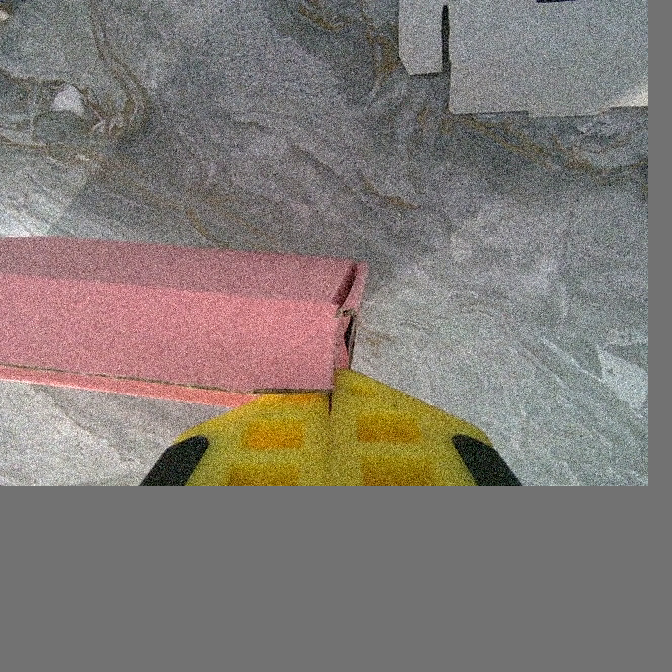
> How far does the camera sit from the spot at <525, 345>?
About 8.5 inches
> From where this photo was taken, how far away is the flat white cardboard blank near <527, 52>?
About 8.1 inches
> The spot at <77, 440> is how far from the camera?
About 9.6 inches
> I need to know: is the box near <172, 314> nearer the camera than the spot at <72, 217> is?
Yes
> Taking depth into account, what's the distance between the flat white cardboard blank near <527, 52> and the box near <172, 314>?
About 8.5 inches
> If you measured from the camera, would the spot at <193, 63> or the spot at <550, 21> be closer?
The spot at <550, 21>
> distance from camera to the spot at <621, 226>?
About 8.3 inches
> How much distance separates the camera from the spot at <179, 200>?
About 9.4 inches
